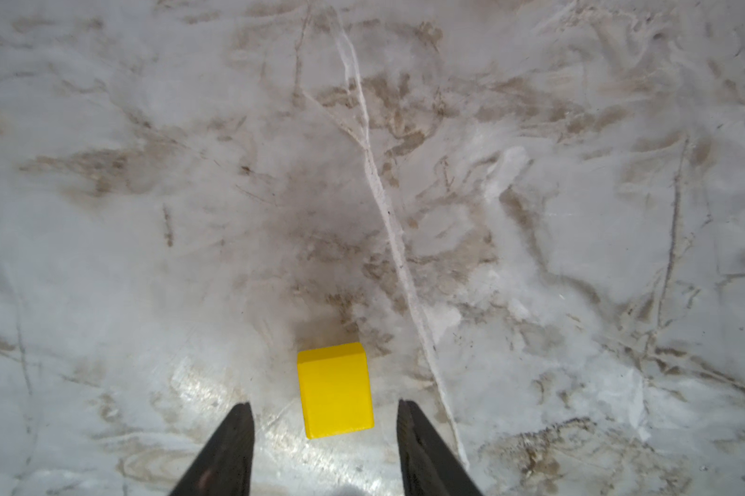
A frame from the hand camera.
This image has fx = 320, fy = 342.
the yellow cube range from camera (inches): 5.3
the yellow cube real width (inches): 1.2
